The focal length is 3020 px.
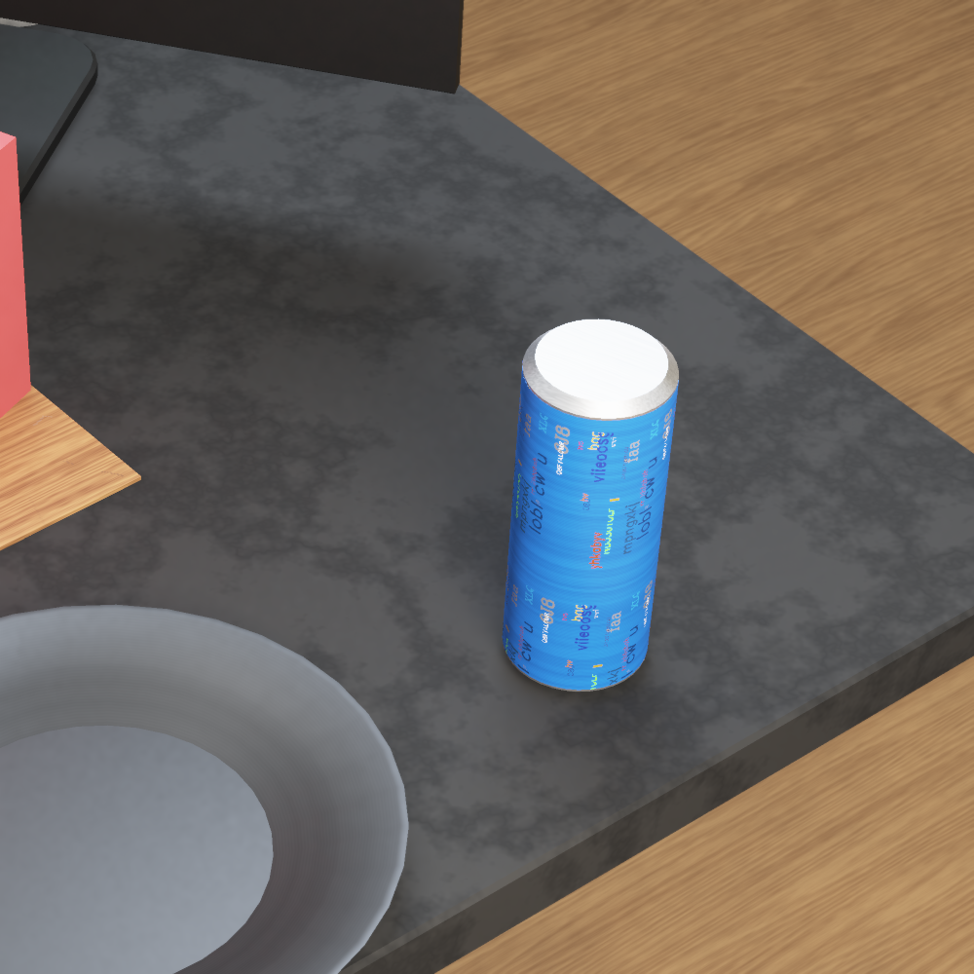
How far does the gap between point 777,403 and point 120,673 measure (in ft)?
1.009

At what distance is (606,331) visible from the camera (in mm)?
1029

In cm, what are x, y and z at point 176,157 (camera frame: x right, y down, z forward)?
(-13.7, -14.5, 133.2)

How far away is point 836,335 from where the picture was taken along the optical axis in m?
2.425

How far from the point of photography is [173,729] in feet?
3.461

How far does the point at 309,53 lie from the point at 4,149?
0.182 metres

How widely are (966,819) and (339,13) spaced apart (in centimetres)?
96.5

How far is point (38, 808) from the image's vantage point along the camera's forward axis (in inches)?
40.32

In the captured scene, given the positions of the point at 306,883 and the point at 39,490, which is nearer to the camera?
the point at 306,883

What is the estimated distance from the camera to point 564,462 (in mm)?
1015

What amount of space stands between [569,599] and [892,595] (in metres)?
0.149

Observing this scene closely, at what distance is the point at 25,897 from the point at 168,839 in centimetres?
5.3

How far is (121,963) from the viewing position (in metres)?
0.974

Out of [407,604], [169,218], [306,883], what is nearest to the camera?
[306,883]

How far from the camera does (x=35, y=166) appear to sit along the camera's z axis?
1.306 m

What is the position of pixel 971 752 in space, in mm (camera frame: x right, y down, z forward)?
(332, 182, 2071)

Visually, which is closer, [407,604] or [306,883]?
[306,883]

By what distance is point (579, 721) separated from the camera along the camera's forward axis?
3.528 ft

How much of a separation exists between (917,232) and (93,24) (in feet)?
4.511

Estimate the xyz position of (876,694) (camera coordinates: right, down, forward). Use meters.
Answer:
(0.144, 0.077, 1.116)

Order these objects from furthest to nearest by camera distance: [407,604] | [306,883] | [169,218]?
[169,218], [407,604], [306,883]

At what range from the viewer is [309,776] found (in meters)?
1.033
